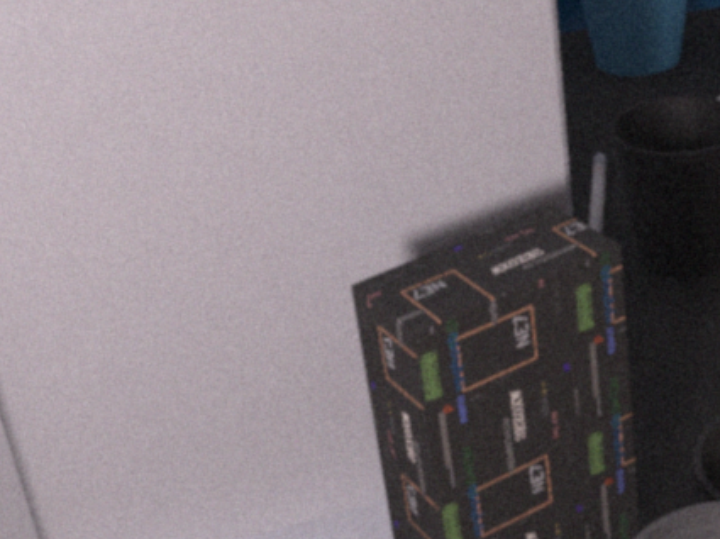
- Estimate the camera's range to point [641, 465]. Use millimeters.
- approx. 700mm
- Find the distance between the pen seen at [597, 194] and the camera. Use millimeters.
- approx. 921mm
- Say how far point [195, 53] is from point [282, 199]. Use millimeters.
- approx. 73mm
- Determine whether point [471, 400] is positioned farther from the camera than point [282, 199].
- no
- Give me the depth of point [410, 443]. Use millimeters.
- approx. 540mm
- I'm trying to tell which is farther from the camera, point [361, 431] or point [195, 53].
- point [361, 431]
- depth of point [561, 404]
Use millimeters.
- approx. 550mm
